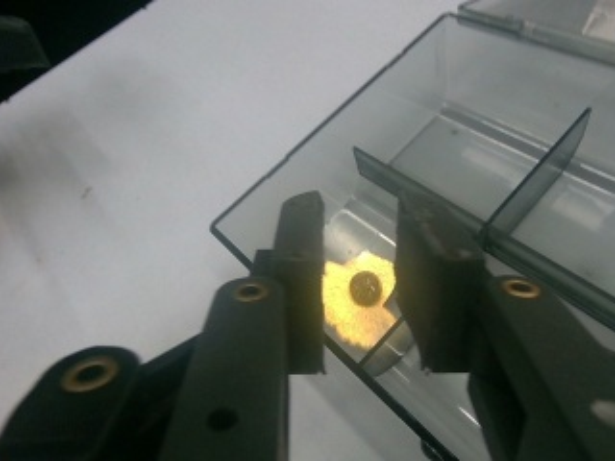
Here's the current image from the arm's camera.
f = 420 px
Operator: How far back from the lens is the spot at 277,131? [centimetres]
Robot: 22.0 centimetres
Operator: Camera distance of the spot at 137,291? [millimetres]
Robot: 192 millimetres
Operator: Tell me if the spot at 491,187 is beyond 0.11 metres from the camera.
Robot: yes
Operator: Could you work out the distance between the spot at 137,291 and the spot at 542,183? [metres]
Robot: 0.173 metres
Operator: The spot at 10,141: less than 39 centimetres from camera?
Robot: yes
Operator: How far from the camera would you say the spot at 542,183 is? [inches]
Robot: 5.7 inches
